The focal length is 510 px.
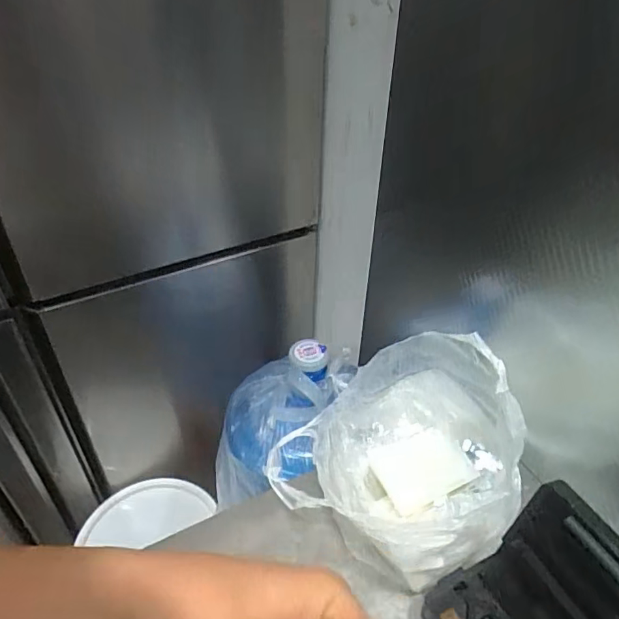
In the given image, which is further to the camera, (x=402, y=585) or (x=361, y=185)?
(x=361, y=185)

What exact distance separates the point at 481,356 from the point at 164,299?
2.527ft

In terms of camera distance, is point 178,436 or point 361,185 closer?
point 361,185

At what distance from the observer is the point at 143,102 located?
930 millimetres

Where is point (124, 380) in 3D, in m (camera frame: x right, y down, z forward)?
(-0.454, 0.174, 1.240)

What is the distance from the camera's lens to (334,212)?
0.944 metres

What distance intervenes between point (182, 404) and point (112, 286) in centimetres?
52.5

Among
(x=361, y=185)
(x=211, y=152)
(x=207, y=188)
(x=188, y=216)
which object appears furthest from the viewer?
(x=188, y=216)

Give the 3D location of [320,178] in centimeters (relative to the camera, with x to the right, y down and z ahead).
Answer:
(2.1, -24.5, 94.4)

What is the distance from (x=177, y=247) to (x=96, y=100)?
43.4 cm

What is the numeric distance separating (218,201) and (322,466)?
2.511ft

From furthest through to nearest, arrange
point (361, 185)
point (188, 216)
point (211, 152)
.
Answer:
1. point (188, 216)
2. point (211, 152)
3. point (361, 185)

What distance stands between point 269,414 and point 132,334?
1.911 ft

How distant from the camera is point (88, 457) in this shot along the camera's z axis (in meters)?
0.978

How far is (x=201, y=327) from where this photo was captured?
118.6cm

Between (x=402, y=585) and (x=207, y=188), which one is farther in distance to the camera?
(x=207, y=188)

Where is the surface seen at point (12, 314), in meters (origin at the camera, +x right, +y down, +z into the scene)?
(-0.454, 0.008, 0.773)

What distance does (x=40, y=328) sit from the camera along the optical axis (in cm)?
81.4

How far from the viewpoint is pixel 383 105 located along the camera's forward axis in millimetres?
711

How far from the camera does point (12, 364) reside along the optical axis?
796 millimetres

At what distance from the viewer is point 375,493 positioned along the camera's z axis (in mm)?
570

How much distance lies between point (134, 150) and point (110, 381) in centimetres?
55.2

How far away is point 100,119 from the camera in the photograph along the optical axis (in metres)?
1.040
